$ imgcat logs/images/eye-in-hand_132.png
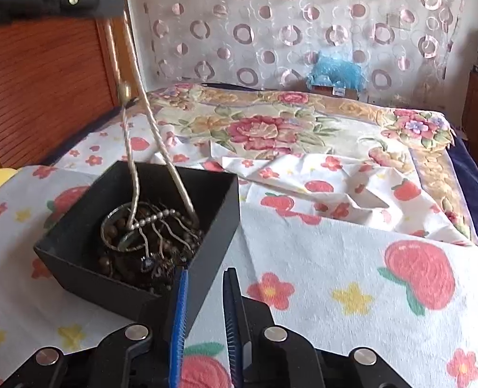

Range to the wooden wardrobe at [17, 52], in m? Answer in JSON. {"estimate_m": 0.69}
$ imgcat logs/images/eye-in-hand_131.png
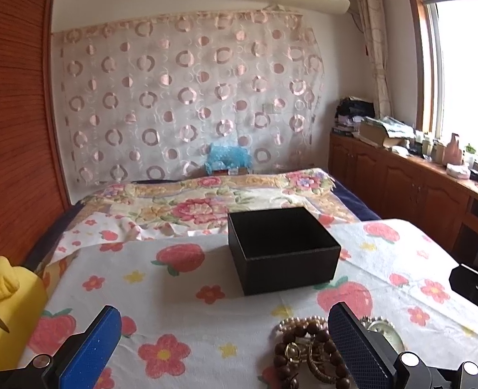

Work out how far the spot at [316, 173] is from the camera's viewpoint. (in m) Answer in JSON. {"estimate_m": 1.53}
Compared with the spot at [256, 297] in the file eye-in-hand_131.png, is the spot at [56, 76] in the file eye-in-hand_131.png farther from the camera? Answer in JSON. {"estimate": true}
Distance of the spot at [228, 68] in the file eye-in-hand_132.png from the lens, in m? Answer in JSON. {"estimate_m": 1.97}
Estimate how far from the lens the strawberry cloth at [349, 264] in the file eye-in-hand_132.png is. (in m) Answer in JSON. {"estimate_m": 0.23}
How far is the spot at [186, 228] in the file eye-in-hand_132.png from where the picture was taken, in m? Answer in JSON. {"estimate_m": 0.24}
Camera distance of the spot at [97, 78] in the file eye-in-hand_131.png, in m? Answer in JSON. {"estimate_m": 1.75}
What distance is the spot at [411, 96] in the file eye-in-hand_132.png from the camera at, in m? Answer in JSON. {"estimate_m": 1.64}
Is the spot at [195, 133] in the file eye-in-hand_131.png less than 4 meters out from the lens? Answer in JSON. {"estimate": true}
